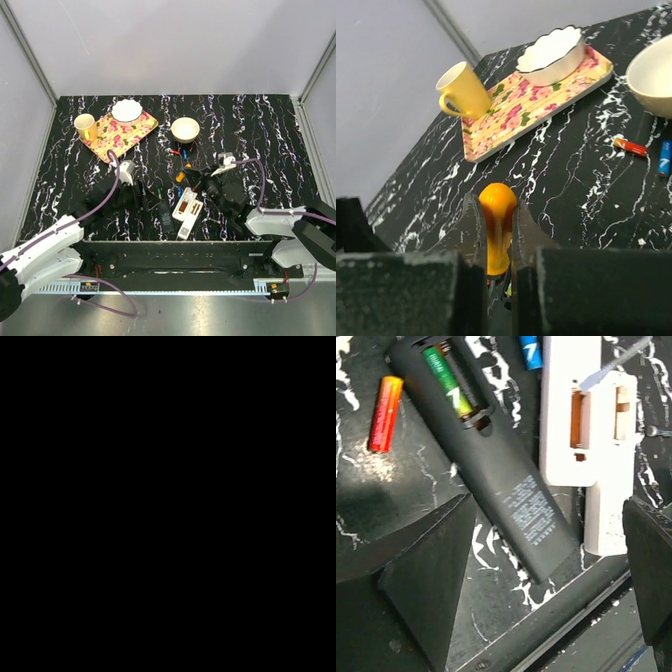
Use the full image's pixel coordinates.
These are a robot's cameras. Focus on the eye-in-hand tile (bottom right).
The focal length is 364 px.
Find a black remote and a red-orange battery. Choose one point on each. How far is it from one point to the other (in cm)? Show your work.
Black remote: at (496, 478), depth ≈ 23.2 cm
Red-orange battery: at (384, 413), depth ≈ 20.1 cm
Offset in the image plane ≈ 6.9 cm
Depth offset = 23.2 − 20.1 = 3.1 cm
Straight-line distance = √(offset in the image plane² + depth offset²) = √(6.9² + 3.1²) = 7.6 cm
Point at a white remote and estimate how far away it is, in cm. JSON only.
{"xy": [571, 369], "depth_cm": 26.8}
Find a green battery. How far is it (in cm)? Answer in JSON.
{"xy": [450, 384], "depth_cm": 21.2}
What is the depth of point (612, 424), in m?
0.29
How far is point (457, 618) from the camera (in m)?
0.23
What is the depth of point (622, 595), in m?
0.32
